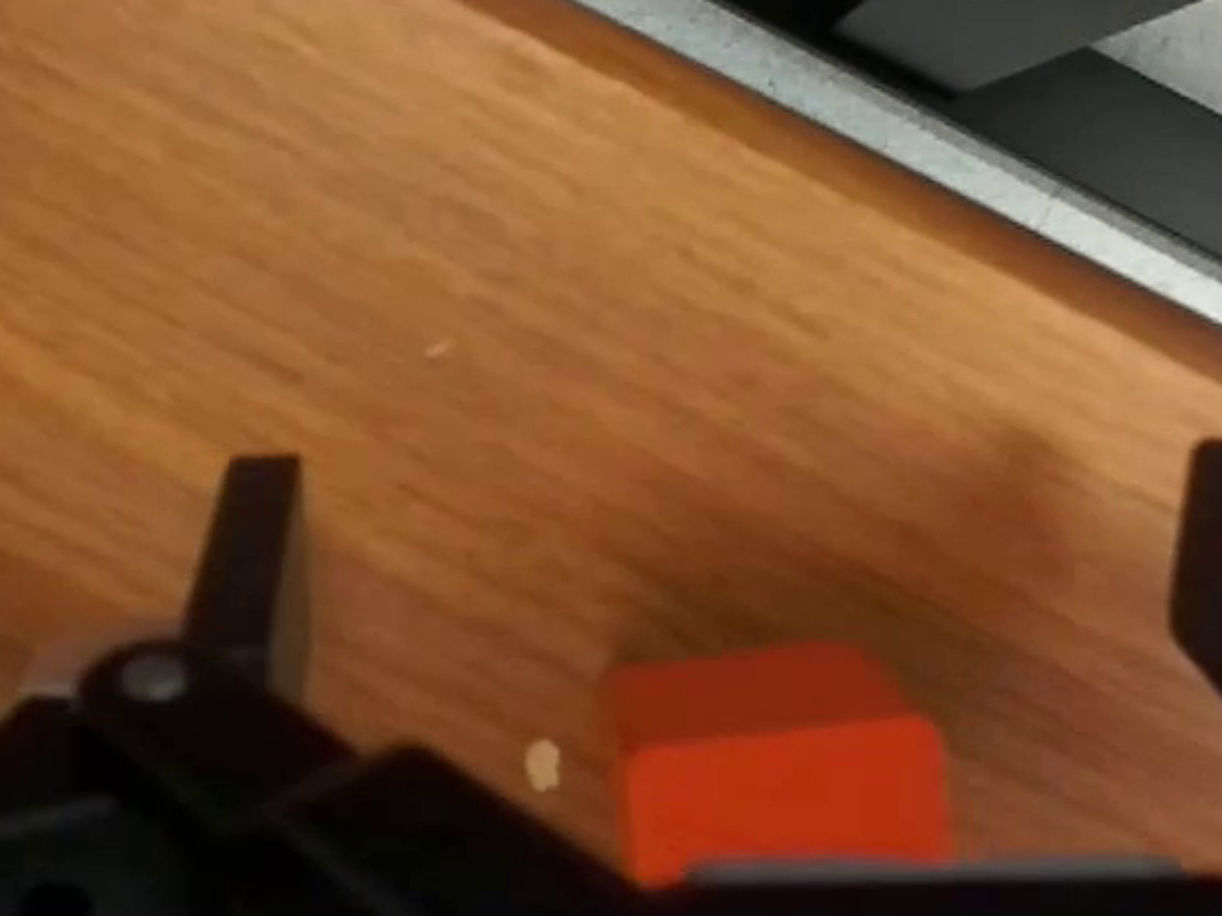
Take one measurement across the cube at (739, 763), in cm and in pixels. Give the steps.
Actual size ≈ 2.9 cm
Opposite edges: (609, 775), (943, 745)
Size in the image = √((943 − 609)² + (775 − 745)²) = 335 px
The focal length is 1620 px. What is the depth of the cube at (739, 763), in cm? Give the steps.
Depth = focal length × actual size / size in the image = 1620 × 2.9 / 335 = 14.0 cm
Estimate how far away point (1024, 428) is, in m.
0.17
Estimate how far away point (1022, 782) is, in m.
0.17
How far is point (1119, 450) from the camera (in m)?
0.17
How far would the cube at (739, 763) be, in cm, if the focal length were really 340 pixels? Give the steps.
Depth = focal length × actual size / size in the image = 340 × 2.9 / 335 = 2.9 cm
